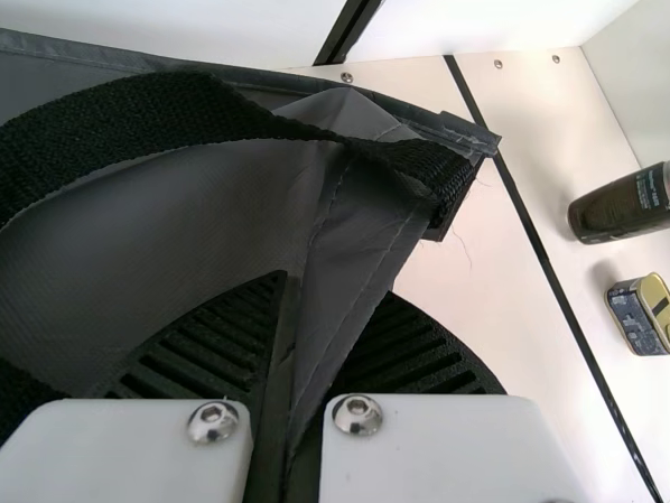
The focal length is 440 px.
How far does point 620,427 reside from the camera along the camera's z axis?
507 millimetres

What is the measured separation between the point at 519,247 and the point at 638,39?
0.418 metres

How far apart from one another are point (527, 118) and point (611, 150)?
17.5cm

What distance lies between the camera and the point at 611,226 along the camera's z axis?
51.8 centimetres

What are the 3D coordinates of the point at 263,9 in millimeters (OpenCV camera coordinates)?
(-60, -206, 368)

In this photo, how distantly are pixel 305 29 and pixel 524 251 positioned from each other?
35.1cm

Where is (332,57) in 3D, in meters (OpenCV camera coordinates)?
(-0.003, -0.212, 0.475)

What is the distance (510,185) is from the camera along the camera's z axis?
21.45 inches

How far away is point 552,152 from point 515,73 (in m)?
0.128

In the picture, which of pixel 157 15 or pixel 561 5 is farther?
pixel 561 5

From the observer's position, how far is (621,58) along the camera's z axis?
672mm

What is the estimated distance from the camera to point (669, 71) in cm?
62.4

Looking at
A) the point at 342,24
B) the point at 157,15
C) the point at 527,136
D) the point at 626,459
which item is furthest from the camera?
the point at 527,136

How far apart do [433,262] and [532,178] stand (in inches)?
8.52

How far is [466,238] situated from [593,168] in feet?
0.948

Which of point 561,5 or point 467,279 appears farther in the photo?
point 561,5

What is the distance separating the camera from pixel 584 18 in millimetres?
624

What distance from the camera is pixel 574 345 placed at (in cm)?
51.2

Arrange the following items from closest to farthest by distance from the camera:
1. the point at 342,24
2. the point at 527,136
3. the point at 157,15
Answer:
the point at 157,15 < the point at 342,24 < the point at 527,136

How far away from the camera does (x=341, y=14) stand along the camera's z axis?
411mm

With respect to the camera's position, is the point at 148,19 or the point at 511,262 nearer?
the point at 148,19

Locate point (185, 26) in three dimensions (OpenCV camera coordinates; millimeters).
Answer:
(-121, -183, 352)

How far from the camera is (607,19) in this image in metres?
0.658
